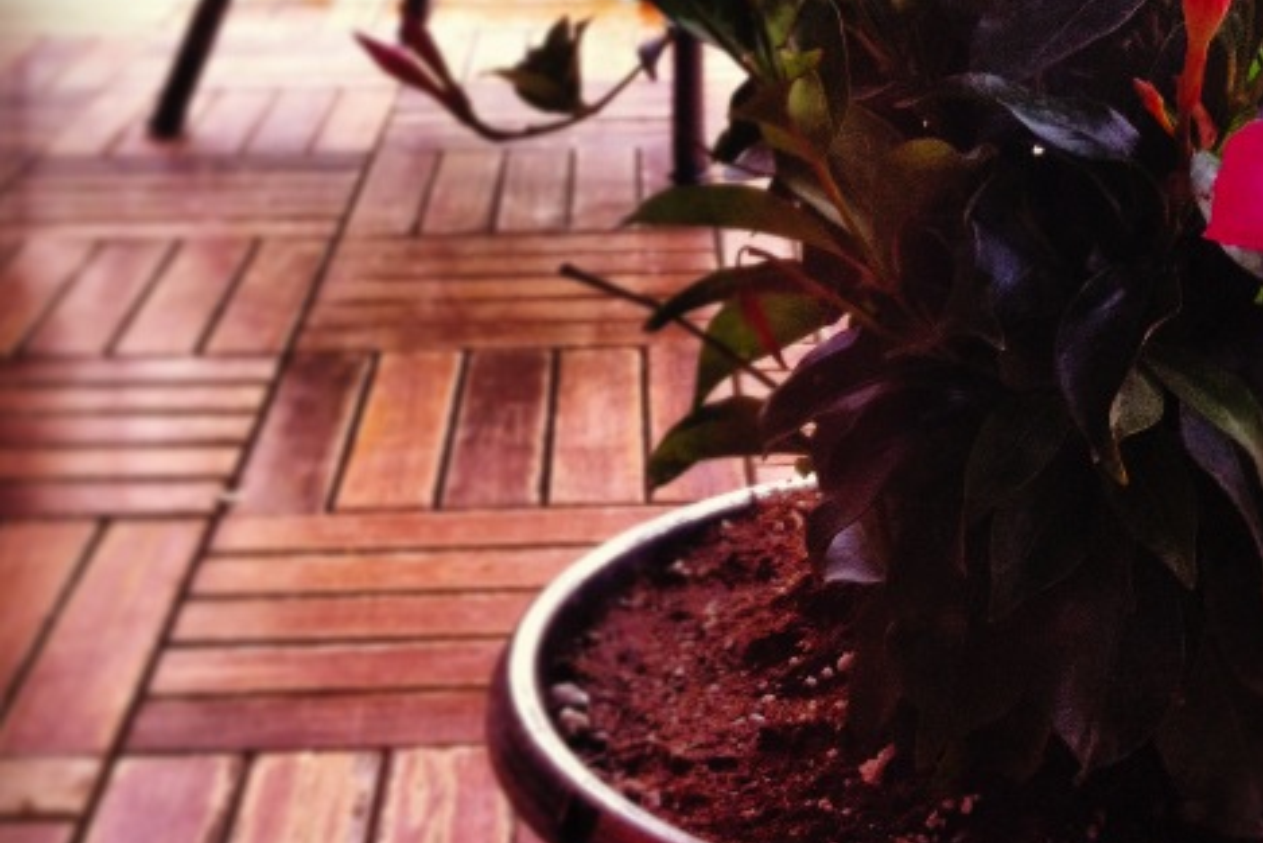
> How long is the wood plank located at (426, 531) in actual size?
0.8 feet
